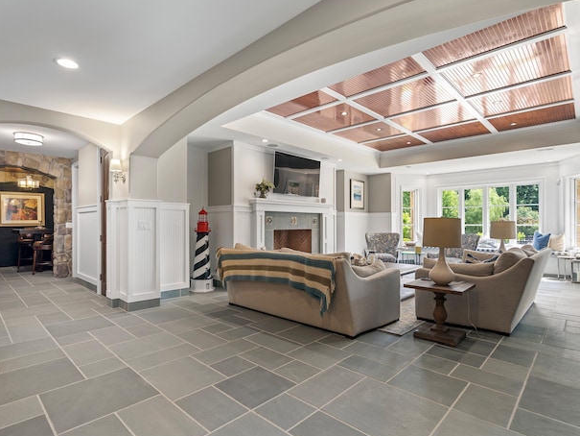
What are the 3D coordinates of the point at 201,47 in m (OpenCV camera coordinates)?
(-0.72, -1.39, 2.71)

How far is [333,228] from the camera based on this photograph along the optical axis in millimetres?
8000

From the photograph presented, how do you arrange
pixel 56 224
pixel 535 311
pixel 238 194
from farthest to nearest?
pixel 56 224 → pixel 238 194 → pixel 535 311

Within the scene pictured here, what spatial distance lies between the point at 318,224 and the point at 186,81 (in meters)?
4.89

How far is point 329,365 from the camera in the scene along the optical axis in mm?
2709

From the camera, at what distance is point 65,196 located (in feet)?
23.6

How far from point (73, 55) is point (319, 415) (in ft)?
11.1

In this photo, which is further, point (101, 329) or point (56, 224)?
point (56, 224)

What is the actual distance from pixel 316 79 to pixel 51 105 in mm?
3152

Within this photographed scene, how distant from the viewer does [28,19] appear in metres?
2.33

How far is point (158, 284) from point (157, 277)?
117 millimetres

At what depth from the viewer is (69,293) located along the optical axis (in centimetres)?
554

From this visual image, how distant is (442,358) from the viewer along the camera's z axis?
2847 mm

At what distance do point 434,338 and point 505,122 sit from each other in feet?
15.1

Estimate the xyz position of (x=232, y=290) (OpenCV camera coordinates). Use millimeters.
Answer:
(-808, 1015, 4627)

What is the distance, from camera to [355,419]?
1968 mm

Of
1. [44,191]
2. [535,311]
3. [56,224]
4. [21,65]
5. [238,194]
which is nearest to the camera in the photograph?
[21,65]

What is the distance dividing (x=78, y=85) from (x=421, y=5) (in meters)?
3.32

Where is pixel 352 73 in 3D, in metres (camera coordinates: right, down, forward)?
(0.65, -1.52, 3.50)

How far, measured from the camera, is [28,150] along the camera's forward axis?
650cm

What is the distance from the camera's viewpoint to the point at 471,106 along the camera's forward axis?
513 centimetres

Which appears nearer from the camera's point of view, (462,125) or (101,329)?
(101,329)

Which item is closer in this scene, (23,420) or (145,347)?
(23,420)
